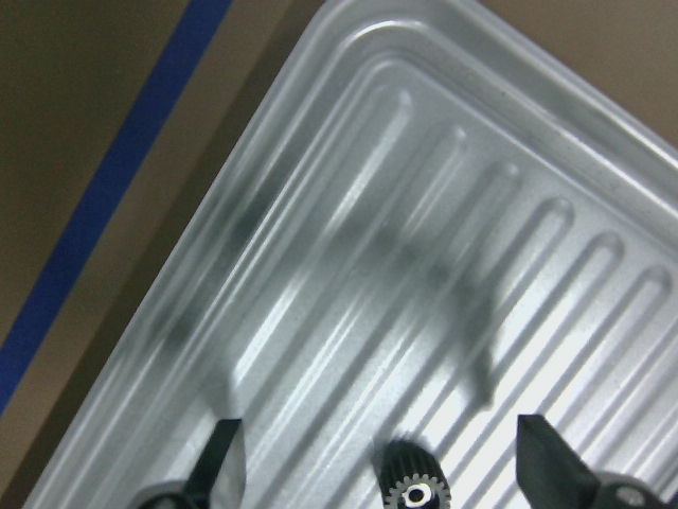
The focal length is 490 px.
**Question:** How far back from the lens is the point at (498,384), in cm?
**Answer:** 15.9 centimetres, roughly.

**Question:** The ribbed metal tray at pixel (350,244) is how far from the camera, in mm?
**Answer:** About 148 millimetres.

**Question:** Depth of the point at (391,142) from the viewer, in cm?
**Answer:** Depth: 14.3 centimetres.

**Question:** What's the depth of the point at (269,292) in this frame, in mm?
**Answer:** Estimated at 149 millimetres.

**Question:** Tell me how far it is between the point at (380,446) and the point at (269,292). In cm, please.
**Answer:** ~6.3 centimetres

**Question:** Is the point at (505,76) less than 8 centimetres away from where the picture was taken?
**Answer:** Nope.

